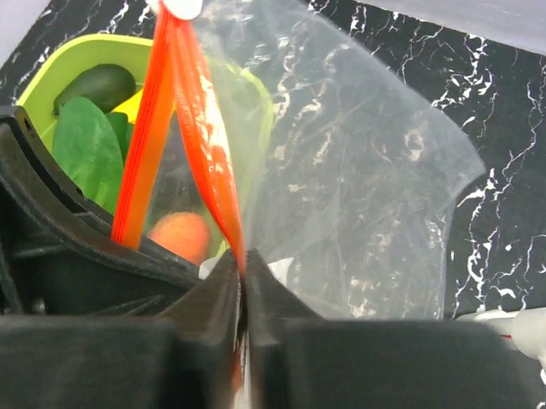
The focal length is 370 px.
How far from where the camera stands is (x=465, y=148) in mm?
448

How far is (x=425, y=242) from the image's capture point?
1.369ft

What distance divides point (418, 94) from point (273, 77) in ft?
0.60

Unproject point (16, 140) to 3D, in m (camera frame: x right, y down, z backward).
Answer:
(-0.085, -0.022, -0.116)

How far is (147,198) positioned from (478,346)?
120mm

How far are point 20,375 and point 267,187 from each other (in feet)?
1.44

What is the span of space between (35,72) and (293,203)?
406 mm

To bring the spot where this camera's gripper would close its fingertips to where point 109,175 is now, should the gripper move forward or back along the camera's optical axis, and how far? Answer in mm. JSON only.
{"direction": "forward", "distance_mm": 191}

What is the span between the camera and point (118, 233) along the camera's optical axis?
0.443 feet

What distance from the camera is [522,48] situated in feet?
1.60

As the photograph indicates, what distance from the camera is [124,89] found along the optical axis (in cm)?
43.1

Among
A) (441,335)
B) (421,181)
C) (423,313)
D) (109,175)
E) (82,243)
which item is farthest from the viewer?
(421,181)

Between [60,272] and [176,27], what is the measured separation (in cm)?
8.9

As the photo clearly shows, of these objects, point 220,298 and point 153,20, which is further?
point 153,20

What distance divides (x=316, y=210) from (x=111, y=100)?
27.7 cm

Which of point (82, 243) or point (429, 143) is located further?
point (429, 143)

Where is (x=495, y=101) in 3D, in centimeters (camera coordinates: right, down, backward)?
(26.7, -12.4, -46.5)

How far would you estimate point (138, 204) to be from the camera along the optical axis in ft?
0.43

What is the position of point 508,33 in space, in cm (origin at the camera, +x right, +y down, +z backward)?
(29.3, -21.4, -48.4)

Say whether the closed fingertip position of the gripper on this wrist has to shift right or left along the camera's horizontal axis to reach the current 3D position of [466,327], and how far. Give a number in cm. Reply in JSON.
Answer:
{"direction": "right", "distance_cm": 3.7}

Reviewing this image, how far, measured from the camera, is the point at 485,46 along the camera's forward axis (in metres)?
0.49

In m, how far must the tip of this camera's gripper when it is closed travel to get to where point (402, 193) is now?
0.34

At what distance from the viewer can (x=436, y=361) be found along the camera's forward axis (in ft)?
0.11

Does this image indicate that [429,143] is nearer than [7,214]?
No

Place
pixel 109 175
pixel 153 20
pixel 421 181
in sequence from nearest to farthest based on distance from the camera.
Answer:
pixel 109 175 < pixel 421 181 < pixel 153 20

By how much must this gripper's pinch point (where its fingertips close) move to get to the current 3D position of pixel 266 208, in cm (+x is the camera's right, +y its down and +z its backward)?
(1.0, -1.4, -31.0)

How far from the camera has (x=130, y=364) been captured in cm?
3.1
